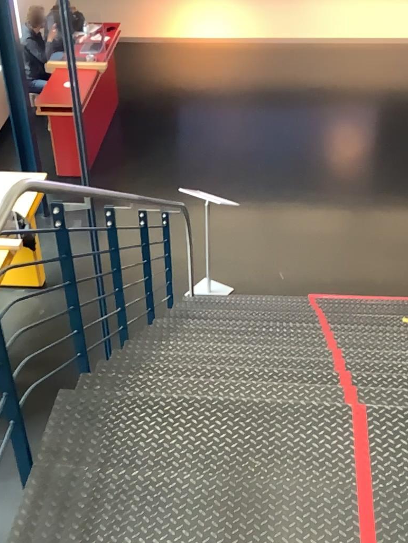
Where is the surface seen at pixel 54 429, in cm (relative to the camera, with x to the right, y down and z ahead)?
(-55, 58, 306)

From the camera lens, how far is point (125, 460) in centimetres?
287

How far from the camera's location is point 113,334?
4.36 meters

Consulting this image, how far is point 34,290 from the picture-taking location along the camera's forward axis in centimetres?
297

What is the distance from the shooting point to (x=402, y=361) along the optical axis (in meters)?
3.98

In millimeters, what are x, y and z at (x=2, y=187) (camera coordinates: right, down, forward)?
(-598, -248, 2507)

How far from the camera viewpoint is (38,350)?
3.09 metres

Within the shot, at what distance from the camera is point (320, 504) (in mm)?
2687

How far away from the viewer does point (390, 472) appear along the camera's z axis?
2.81 m

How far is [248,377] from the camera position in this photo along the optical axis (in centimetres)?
342

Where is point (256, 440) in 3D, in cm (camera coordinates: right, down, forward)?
(19, 60, 293)

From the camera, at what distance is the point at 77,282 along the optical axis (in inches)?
145
